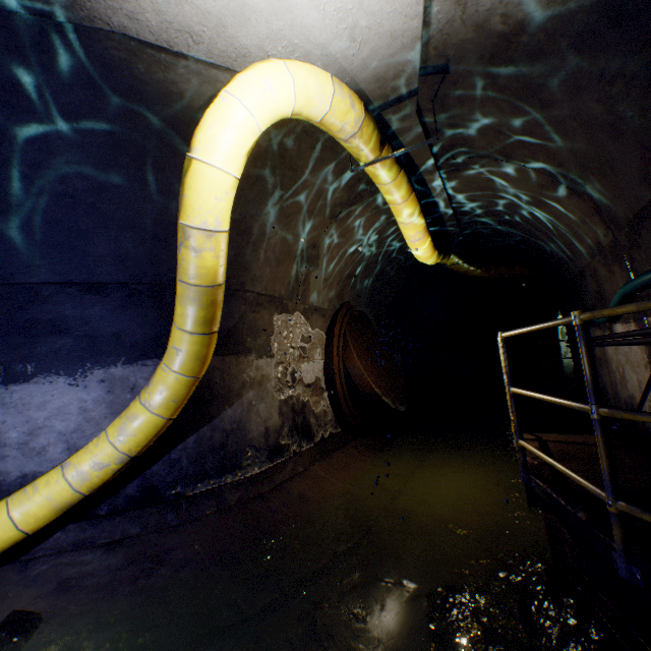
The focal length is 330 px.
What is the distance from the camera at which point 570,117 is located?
2959 millimetres

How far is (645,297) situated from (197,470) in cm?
533

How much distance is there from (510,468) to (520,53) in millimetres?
5918

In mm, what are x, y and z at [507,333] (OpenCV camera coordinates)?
(1608, 68, 2883)

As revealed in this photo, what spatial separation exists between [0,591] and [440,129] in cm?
650

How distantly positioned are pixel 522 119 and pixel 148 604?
19.0 ft

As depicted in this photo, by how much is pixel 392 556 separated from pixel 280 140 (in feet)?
15.7

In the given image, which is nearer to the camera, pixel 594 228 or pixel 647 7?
pixel 647 7

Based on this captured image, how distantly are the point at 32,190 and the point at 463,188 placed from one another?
226 inches

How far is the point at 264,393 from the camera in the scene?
4824 mm

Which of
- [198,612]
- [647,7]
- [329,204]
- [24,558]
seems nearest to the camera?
[647,7]

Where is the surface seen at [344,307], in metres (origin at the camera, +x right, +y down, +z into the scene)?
(0.41, -0.39, 7.14)

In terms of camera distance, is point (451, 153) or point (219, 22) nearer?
point (219, 22)

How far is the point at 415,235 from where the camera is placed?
5.26 metres

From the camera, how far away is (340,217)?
18.0ft

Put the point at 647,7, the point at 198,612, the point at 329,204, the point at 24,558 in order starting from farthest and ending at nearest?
the point at 329,204 → the point at 24,558 → the point at 198,612 → the point at 647,7

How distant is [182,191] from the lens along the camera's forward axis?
2.65 m

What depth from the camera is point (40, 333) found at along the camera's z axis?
11.5 feet

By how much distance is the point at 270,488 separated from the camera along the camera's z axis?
4.45 m

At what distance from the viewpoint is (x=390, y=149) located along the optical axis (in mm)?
3830

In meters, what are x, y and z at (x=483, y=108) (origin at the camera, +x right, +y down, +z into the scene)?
(1.68, -2.31, 3.46)

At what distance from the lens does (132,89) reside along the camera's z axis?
116 inches
